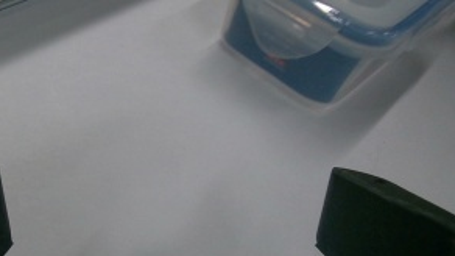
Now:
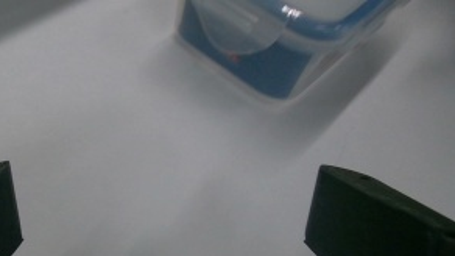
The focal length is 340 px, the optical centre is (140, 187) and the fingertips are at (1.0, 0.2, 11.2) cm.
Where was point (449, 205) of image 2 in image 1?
out of view
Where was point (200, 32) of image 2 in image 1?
[249, 37]
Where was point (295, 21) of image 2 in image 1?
[347, 27]
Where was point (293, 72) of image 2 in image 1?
[339, 76]
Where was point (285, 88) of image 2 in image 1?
[330, 92]
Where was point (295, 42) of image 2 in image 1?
[345, 47]
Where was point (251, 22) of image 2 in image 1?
[304, 28]
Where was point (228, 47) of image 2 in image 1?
[276, 52]
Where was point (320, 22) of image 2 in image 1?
[371, 28]
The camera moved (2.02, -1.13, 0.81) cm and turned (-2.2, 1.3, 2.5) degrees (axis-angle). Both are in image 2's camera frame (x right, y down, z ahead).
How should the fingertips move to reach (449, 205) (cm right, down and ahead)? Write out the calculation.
In image 1: out of view, so can't triangulate
Estimated depth ≈ 15.7 cm
Right of the camera ≈ 14.5 cm
Down from the camera ≈ 0.8 cm
From the fingertips = (right, down, depth) - fingertips = (14.5, 0.8, 15.7) - (1.0, 0.2, 11.2) = (13.5, 0.6, 4.5) cm
If I closed now, would that point be between the fingertips? no
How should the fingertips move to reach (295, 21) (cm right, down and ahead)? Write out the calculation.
In image 1: (347, 27)
Lens distortion: small
Corrected for the turn = (347, 27) rotated by (2.2, -1.3, -2.5) degrees = (333, 4)
Disparity in x = 333 - 295 = 38 px
Pixels from centre = 333 - 140 = 193 px
Depth = (focal length × move right - pixels from centre × move ahead) / disparity = (340 × 2.02 - 193 × 0.81) / 38 = (686.8 - 156.33) / 38 = 530.47 / 38 = 14.0 cm
Right of the camera = (x - centre x) × depth / focal length = (295 - 140) × 14.0 / 340 = 6.4 cm
Down from the camera = (y - centre y) × depth / focal length = (21 - 187) × 14.0 / 340 = -6.8 cm
From the fingertips = (right, down, depth) - fingertips = (6.4, -6.8, 14.0) - (1.0, 0.2, 11.2) = (5.4, -7.0, 2.8) cm
If I closed now, would that point be between the fingertips? no
